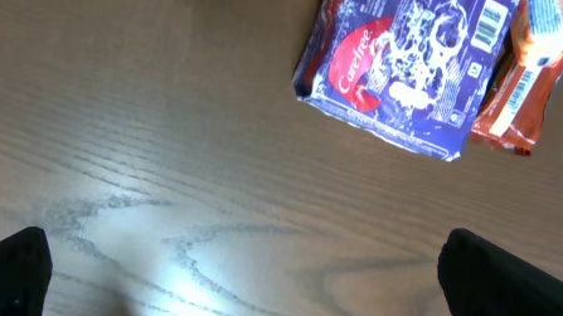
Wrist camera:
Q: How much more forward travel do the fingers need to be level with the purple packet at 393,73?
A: around 0.171 m
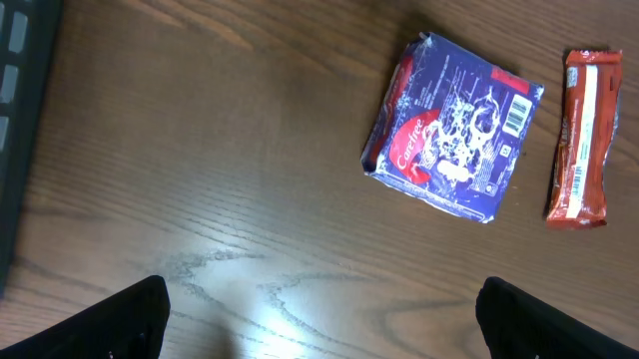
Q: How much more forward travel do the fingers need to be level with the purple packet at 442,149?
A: around 0.175 m
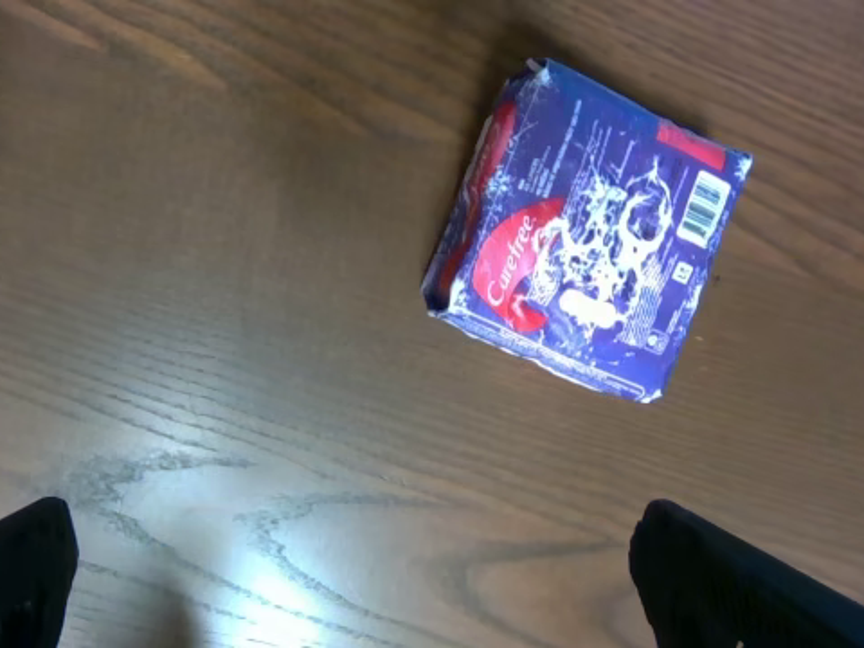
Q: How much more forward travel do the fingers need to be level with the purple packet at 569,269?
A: around 0.175 m
